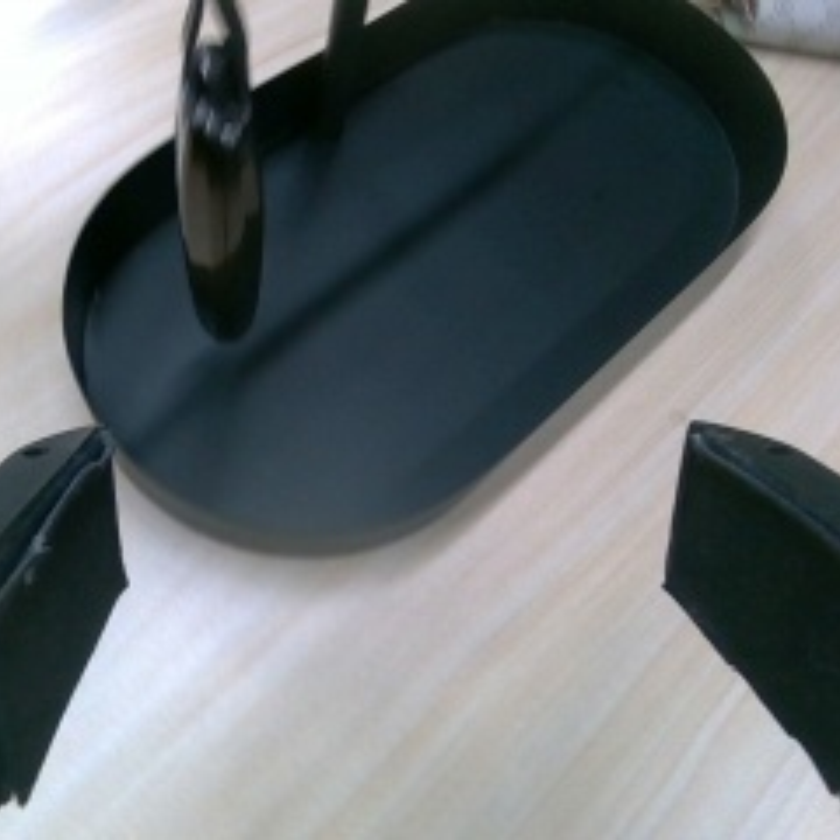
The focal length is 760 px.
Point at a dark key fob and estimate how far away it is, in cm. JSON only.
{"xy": [218, 166], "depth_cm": 17.2}
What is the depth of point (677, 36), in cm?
31.9
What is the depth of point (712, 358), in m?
0.28
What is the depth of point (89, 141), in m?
0.29
